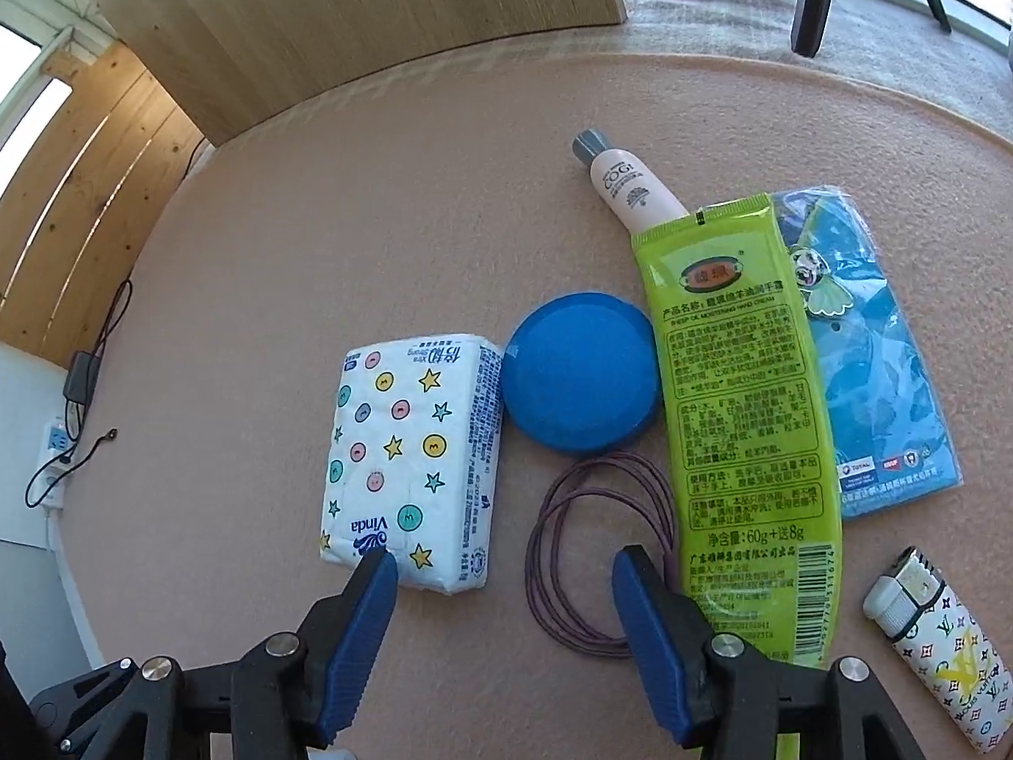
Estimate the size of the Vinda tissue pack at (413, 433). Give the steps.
True size ≈ 7.2 cm
Edge pixels: (401, 580), (422, 336)
Size in pixels = sqrt((422 - 401)^2 + (580 - 336)^2) = 245 px
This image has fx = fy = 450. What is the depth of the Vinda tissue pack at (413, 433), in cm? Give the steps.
Depth = focal length * true size / size in pixels = 450 * 7.2 / 245 = 13.2 cm
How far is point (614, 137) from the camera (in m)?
0.160
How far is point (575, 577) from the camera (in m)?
0.127
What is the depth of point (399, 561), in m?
0.120
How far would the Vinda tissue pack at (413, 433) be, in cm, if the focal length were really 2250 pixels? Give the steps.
Depth = focal length * true size / size in pixels = 2250 * 7.2 / 245 = 66.1 cm
